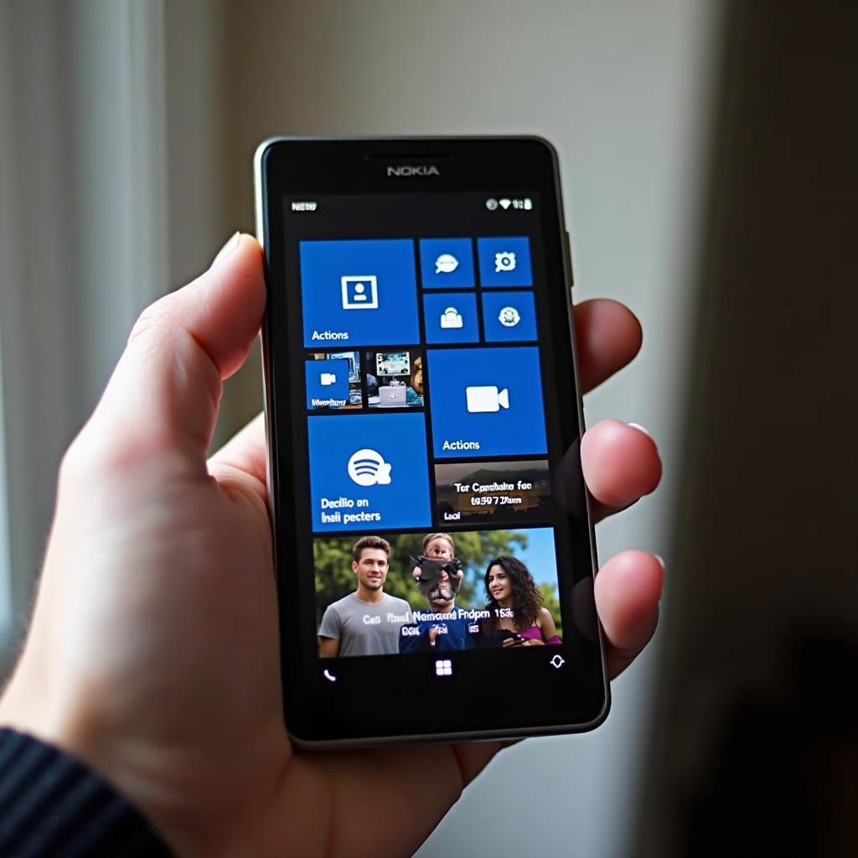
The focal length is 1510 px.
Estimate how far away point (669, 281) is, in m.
0.41
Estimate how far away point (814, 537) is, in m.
0.38
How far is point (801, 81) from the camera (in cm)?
35.4
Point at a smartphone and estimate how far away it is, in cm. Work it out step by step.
Location: (426, 441)
Endpoints: (400, 142), (448, 738)
Size in the image = √((448 − 400)² + (738 − 142)²) = 598 px
True size ≈ 12.2 cm
Distance = focal length × true size ÷ size in the image = 1510 × 12.2 ÷ 598 = 30.8 cm
